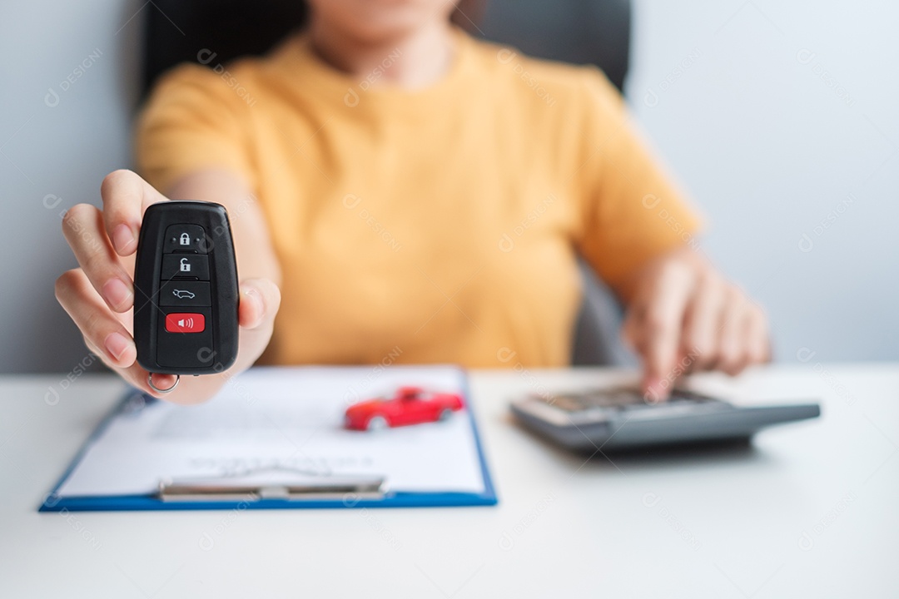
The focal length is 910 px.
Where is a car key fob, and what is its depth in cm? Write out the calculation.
Location: (186, 290)
Edges: (173, 387), (186, 202)
Span in the image = √((186 - 173)² + (387 - 202)²) = 185 px
True span ≈ 8.1 cm
Distance = focal length × true span / span in the image = 910 × 8.1 / 185 = 39.8 cm
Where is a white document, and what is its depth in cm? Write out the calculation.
Location: (283, 434)
Edges: (81, 456), (470, 424)
Span in the image = √((470 - 81)² + (456 - 424)²) = 390 px
True span ≈ 21.3 cm
Distance = focal length × true span / span in the image = 910 × 21.3 / 390 = 49.7 cm
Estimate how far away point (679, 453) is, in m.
0.51
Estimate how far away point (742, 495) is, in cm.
46.1
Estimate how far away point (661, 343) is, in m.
0.60
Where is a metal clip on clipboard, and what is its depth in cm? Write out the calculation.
Location: (271, 486)
Edges: (158, 487), (384, 484)
Span in the image = √((384 - 158)² + (487 - 484)²) = 226 px
True span ≈ 11.0 cm
Distance = focal length × true span / span in the image = 910 × 11.0 / 226 = 44.3 cm
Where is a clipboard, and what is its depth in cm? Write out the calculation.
Location: (276, 474)
Edges: (71, 463), (478, 438)
Span in the image = √((478 - 71)² + (463 - 438)²) = 408 px
True span ≈ 21.2 cm
Distance = focal length × true span / span in the image = 910 × 21.2 / 408 = 47.3 cm
